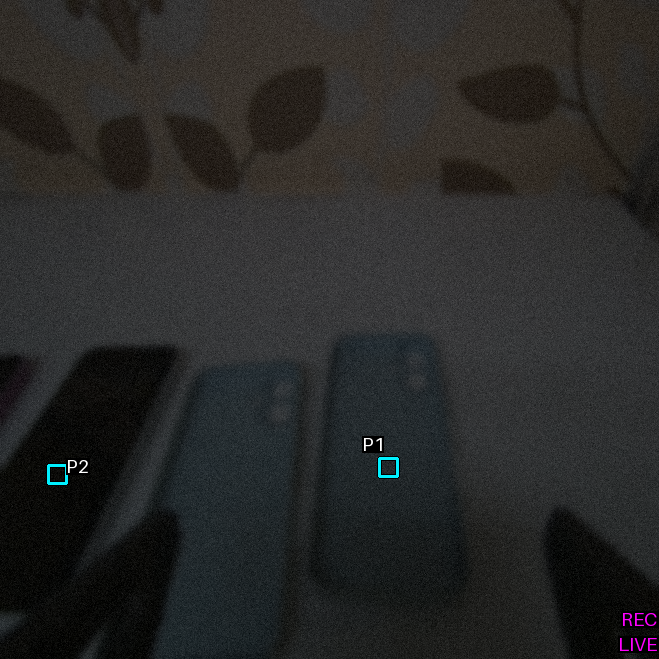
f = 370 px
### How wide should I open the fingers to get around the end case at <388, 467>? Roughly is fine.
74 mm

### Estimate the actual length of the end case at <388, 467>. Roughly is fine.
153 mm

